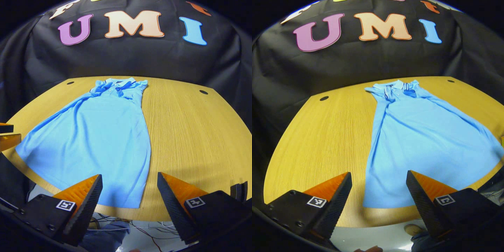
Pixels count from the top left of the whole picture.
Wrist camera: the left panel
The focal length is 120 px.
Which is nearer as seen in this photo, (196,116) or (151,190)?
(151,190)

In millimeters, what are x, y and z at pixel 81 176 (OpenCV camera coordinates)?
(-91, 114, 193)

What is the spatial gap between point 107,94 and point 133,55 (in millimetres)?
380

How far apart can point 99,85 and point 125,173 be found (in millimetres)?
429

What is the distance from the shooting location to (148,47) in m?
0.503

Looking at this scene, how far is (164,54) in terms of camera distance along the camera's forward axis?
521mm

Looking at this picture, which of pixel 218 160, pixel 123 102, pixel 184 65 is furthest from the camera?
pixel 184 65

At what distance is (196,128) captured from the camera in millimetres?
286

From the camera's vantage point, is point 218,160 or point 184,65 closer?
point 218,160

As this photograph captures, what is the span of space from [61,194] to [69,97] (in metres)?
0.509

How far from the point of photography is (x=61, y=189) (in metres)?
0.166

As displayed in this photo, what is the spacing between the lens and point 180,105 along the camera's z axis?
1.257ft

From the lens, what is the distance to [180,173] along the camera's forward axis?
0.619 feet

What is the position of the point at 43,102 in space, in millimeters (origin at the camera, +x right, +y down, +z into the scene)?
(-441, -147, 470)

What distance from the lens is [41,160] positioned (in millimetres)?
216

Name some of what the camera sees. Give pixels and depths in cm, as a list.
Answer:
- wooden table [199,139]: 25.1 cm
- light blue polo shirt [100,137]: 27.5 cm

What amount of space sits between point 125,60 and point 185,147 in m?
0.659

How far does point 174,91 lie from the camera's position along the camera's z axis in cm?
48.4
